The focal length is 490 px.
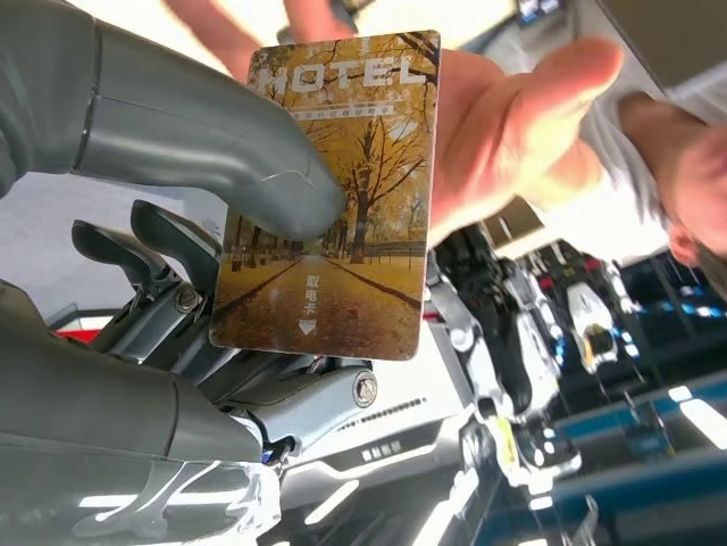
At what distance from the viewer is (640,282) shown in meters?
4.21

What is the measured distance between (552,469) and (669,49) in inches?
76.19

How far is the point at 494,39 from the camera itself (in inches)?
23.89

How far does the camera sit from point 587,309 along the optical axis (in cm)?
369.0

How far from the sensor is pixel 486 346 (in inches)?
73.41

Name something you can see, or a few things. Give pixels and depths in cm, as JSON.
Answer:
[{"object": "room key", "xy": [375, 262], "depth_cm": 12.1}]

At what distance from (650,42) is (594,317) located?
3.79m

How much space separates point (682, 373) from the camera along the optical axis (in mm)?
4219

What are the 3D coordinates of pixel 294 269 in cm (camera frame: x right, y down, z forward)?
(-1.8, -0.1, 12.6)

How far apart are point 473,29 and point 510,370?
1.48 metres

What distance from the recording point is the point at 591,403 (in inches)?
164.04

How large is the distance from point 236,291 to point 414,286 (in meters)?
0.05

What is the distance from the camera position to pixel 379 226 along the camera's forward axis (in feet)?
0.40

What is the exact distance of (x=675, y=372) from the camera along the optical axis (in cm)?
422.1

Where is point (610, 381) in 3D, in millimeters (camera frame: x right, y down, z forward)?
(2046, 904, 4190)
